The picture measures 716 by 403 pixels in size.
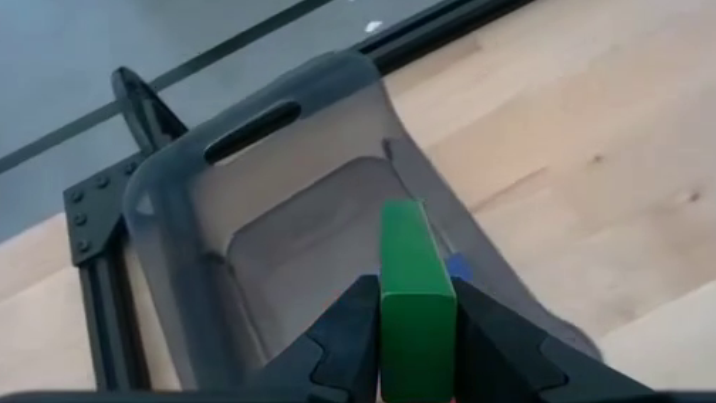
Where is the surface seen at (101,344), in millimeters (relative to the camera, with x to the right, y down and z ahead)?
(-149, 83, 263)

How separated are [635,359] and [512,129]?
14.3 centimetres

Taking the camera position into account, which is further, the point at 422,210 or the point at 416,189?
the point at 416,189

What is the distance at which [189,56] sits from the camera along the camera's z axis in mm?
1660

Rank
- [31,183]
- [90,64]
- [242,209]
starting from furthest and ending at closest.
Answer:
[90,64] → [31,183] → [242,209]

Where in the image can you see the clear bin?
(277, 207)

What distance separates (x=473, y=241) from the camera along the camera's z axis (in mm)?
256

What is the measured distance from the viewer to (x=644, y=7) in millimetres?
299

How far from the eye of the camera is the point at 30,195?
5.119 feet

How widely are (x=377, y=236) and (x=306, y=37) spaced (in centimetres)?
143.3

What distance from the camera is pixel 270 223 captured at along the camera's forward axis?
29.2 centimetres

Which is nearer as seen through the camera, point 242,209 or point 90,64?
point 242,209

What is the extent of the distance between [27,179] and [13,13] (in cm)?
93.9

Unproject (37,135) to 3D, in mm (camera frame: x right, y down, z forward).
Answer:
(-1158, -238, 1677)

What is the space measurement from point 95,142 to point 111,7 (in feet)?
2.17

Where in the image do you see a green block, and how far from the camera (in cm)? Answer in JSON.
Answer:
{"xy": [415, 301], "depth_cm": 8.4}

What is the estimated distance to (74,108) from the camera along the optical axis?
5.552ft

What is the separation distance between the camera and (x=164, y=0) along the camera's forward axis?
6.009 feet

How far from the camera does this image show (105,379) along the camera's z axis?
253 millimetres
